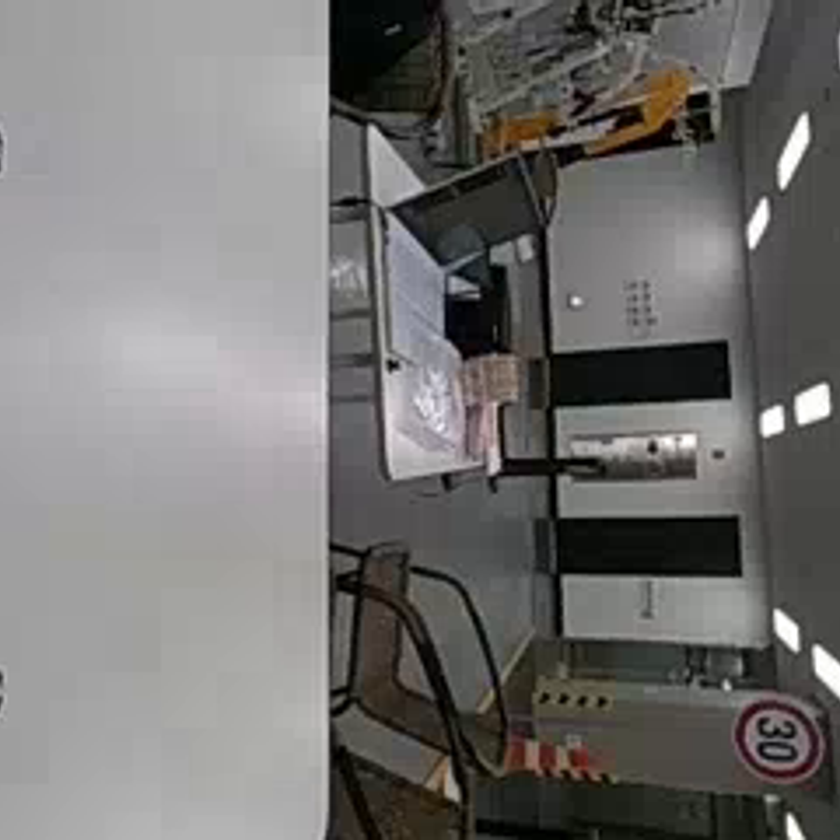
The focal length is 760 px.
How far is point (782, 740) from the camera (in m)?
4.15
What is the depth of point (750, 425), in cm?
859.7
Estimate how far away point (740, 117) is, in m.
8.49
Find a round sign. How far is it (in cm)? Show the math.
Location: (778, 733)
Endpoints: (780, 701), (780, 782)
Apparent span = 782 - 701 = 81 px
True span ≈ 44.7 cm
Depth = focal length * true span / apparent span = 760 * 44.7 / 81 = 419.4 cm
